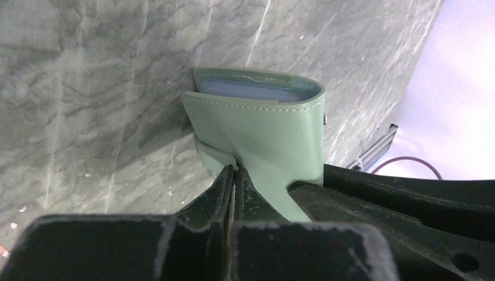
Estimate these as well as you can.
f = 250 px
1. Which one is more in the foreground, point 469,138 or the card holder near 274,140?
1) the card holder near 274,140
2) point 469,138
1
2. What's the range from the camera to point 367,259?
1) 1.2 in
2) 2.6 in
1
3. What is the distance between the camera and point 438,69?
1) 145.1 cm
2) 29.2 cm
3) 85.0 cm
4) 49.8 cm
4
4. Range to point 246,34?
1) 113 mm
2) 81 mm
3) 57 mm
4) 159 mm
4
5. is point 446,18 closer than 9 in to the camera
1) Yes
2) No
2
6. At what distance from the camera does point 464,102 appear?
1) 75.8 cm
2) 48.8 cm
2
